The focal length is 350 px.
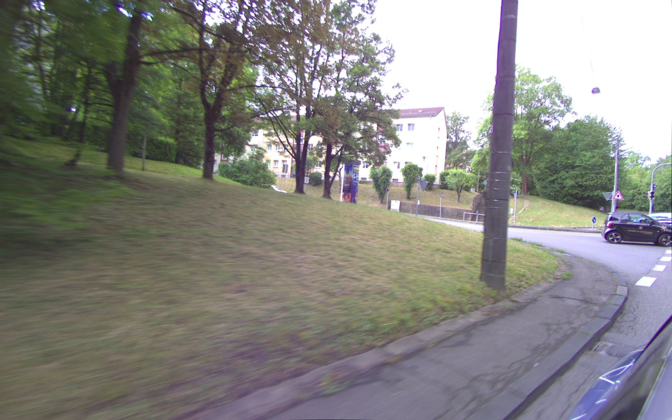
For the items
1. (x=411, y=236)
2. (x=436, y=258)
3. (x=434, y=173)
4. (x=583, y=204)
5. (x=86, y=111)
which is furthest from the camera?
(x=583, y=204)

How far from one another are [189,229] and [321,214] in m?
4.75

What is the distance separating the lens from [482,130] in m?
54.1

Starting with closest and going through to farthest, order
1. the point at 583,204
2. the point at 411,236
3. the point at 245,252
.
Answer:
the point at 245,252
the point at 411,236
the point at 583,204

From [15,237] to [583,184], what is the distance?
6196 centimetres

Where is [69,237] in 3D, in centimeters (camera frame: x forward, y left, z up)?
(447, 337, -39)

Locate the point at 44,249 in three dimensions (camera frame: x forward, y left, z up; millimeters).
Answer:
(4058, 3354, -491)

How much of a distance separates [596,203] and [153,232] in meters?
62.7

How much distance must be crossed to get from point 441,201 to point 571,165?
950 inches

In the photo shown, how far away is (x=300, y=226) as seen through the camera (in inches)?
289

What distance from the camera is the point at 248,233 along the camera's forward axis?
19.9 ft

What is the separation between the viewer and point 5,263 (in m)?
3.59

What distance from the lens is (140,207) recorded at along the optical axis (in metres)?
6.80

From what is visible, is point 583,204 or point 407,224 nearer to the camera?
point 407,224

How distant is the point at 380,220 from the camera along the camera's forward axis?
35.3ft

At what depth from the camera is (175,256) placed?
443cm

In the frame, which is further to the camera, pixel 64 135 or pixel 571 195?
pixel 571 195

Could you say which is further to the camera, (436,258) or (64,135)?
(64,135)

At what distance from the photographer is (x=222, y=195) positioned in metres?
10.9

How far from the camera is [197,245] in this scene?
500cm

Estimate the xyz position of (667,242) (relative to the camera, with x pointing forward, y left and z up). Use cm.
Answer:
(1581, -1528, -159)

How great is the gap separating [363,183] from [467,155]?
3253cm

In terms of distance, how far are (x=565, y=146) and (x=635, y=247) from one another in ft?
153
